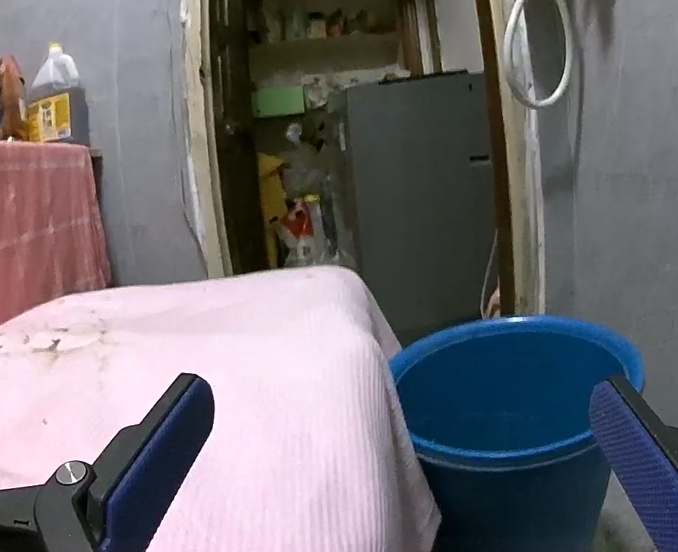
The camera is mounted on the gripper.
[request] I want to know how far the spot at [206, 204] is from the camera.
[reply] Roughly 924 millimetres
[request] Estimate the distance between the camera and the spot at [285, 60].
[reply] Roughly 2026 millimetres
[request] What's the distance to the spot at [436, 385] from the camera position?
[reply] Roughly 523 millimetres
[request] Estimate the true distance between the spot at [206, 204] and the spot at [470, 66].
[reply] Roughly 1188 millimetres
